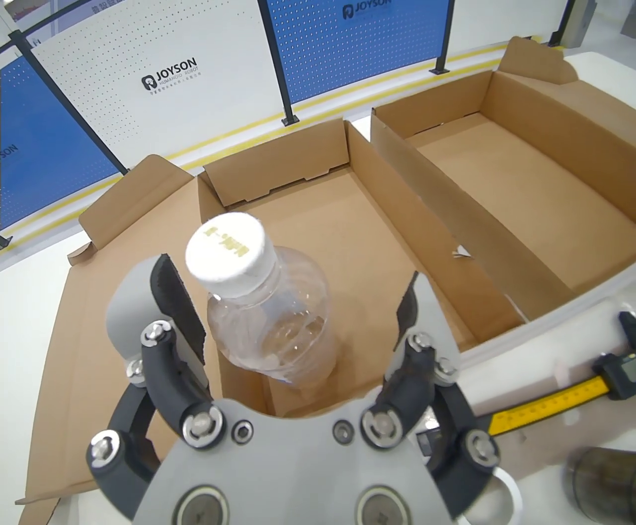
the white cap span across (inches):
1.2
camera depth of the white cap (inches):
3.1
